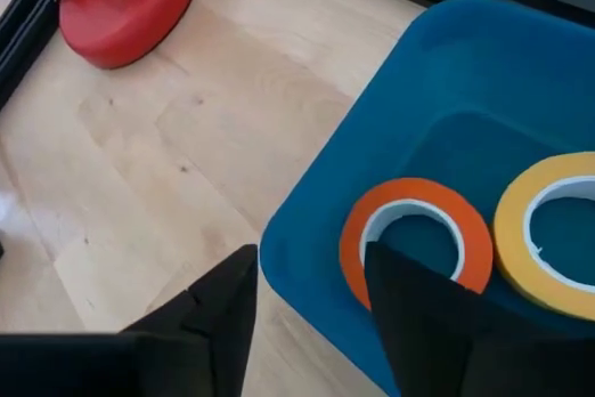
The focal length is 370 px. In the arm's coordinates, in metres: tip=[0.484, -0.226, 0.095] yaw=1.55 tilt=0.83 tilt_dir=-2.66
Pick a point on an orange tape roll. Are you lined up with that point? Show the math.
Orange tape roll: pixel (417, 240)
Going straight down, the gripper lands at: (378, 285)
Error right in the picture ~ 0.021 m
Error up in the picture ~ 0.019 m
Picture right, in the arm's axes = (cos(yaw), sin(yaw)) = (cos(1.55), sin(1.55)) = (0.021, 1.000)
Picture up, in the arm's axes = (-sin(yaw), cos(yaw)) = (-1.000, 0.021)
Move = error right * picture right + error up * picture up = 0.021 * (0.021, 1.000) + 0.019 * (-1.000, 0.021) = (-0.019, 0.021) m
New position = tip + move = (0.484, -0.226) + (-0.019, 0.021) = (0.465, -0.205) m
Distance to move = sqrt((-0.019)**2 + 0.021**2) = 0.028 m
Lined up (within 0.02 m)? 0.028 >= 0.02, so no
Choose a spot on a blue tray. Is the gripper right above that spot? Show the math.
Blue tray: pixel (366, 158)
Going straight down, the gripper lands at: (378, 285)
Error right in the picture ~ 0.006 m (as if seen from straight overhead; perspective puts the point's pixel left of the landing spot)
Error up in the picture ~ 0.054 m
Picture right, in the arm's axes = (cos(yaw), sin(yaw)) = (cos(1.55), sin(1.55)) = (0.021, 1.000)
Picture up, in the arm's axes = (-sin(yaw), cos(yaw)) = (-1.000, 0.021)
Move = error right * picture right + error up * picture up = 0.006 * (0.021, 1.000) + 0.054 * (-1.000, 0.021) = (-0.054, 0.007) m
New position = tip + move = (0.484, -0.226) + (-0.054, 0.007) = (0.430, -0.219) m
Distance to move = sqrt((-0.054)**2 + 0.007**2) = 0.054 m
Lined up (within 0.02 m)? 0.054 >= 0.02, so no
